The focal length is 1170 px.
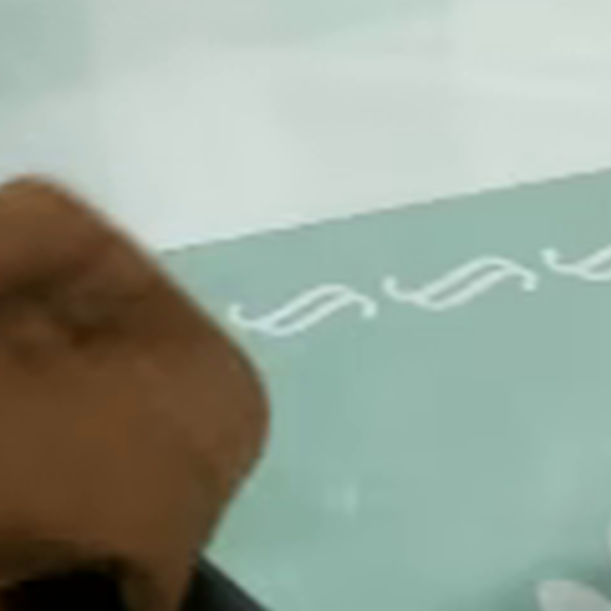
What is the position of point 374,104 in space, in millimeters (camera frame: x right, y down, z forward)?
(16, -47, 280)

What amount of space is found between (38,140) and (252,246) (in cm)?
5.8

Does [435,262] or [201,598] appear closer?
[201,598]

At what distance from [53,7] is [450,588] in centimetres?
16.8

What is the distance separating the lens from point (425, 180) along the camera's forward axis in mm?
281

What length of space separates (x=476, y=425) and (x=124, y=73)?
118 millimetres

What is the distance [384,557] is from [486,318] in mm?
62

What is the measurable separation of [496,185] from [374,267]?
0.034m

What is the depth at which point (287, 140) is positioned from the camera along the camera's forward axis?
280 millimetres

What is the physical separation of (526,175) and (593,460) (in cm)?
6.8

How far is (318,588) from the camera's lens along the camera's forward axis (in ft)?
0.927

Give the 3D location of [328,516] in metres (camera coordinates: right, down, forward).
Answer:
(0.005, 0.051, 0.281)

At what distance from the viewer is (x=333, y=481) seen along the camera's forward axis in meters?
0.281

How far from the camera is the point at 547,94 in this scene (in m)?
0.281

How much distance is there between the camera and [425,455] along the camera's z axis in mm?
281

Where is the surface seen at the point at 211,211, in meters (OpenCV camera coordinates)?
(-0.022, -0.023, 0.279)

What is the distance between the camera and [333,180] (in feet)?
0.920

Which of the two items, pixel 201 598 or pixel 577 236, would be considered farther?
pixel 577 236

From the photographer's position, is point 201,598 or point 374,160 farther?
point 374,160

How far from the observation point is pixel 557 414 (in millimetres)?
281

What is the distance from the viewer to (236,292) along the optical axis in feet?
0.913
